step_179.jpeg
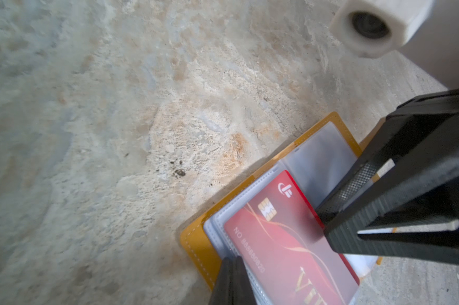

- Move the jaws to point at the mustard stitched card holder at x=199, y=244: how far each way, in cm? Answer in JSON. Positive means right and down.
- {"right_cm": -1.7, "down_cm": -0.9}
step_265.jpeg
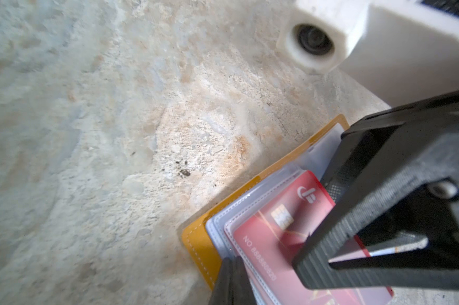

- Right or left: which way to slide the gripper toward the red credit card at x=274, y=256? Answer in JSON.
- {"estimate": "right"}
